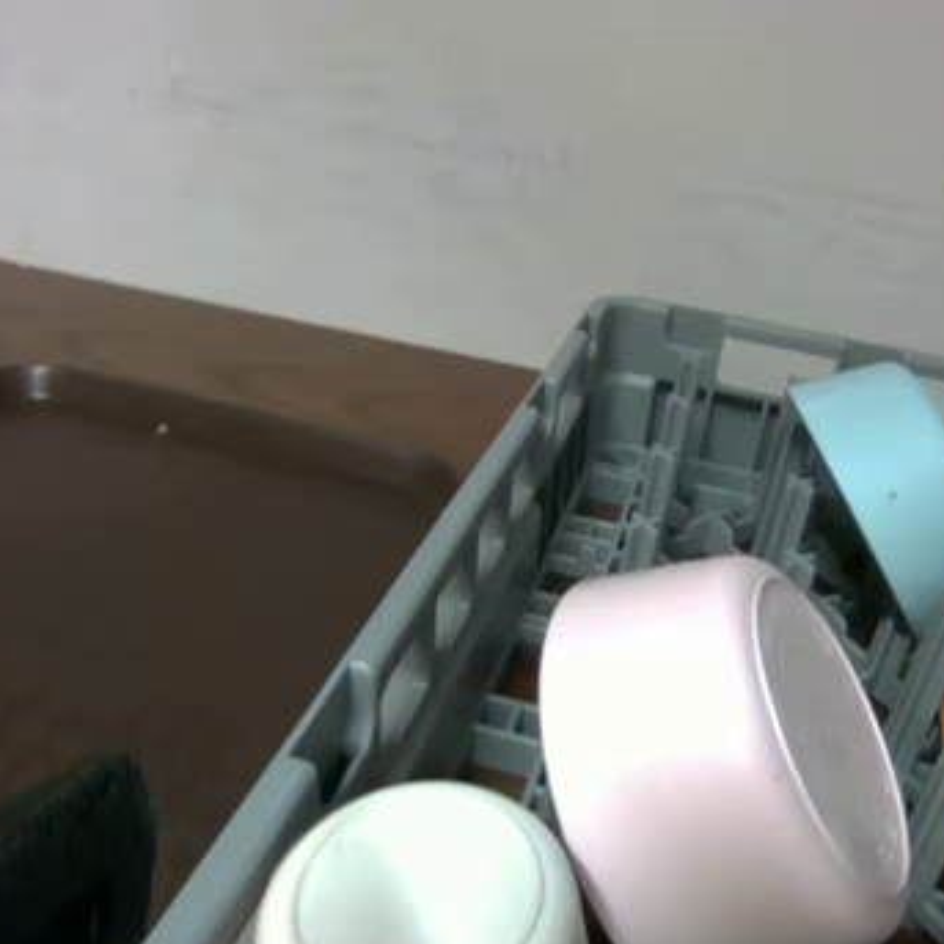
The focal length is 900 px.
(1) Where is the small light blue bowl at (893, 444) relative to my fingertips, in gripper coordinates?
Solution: 0.115 m right / 0.052 m down / 0.241 m forward
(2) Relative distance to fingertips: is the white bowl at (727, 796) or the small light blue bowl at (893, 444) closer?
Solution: the white bowl
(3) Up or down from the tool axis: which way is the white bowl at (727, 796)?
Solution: down
